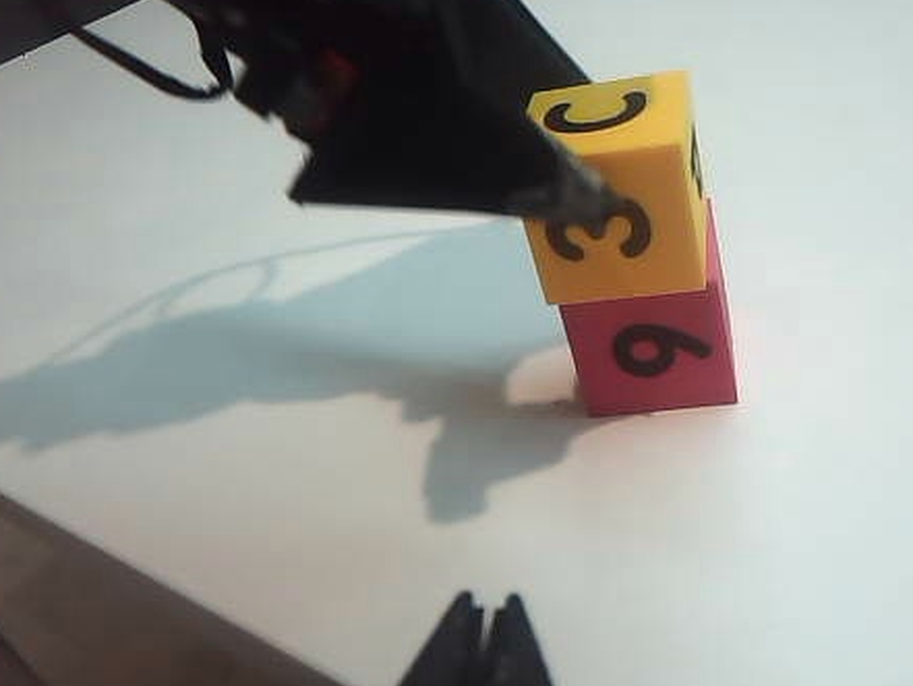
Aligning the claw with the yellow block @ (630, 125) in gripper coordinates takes 2.0 cm right and 2.4 cm down.
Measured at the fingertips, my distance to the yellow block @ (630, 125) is 19.1 cm.
